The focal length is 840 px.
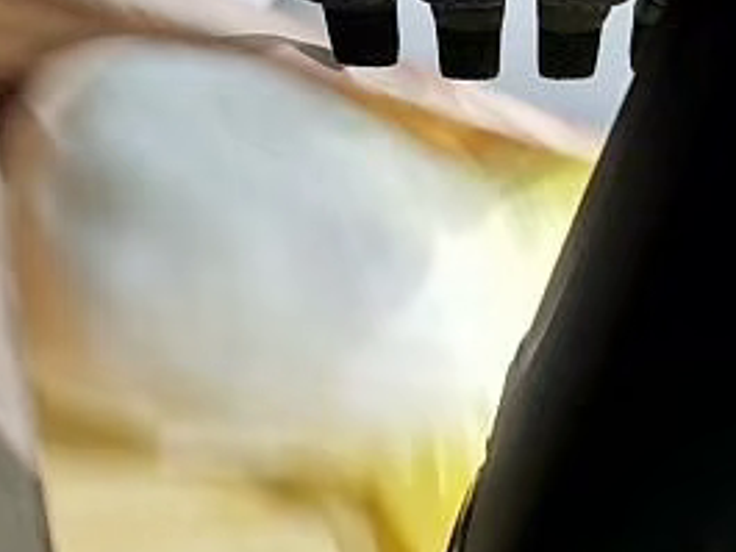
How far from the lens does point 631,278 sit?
51mm

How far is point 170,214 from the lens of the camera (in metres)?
0.159

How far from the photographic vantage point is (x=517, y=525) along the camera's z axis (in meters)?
0.063

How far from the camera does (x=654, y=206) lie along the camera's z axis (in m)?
0.049

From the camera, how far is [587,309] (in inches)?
2.14

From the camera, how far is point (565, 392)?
2.22 inches

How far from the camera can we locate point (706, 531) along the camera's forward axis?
2.24 inches
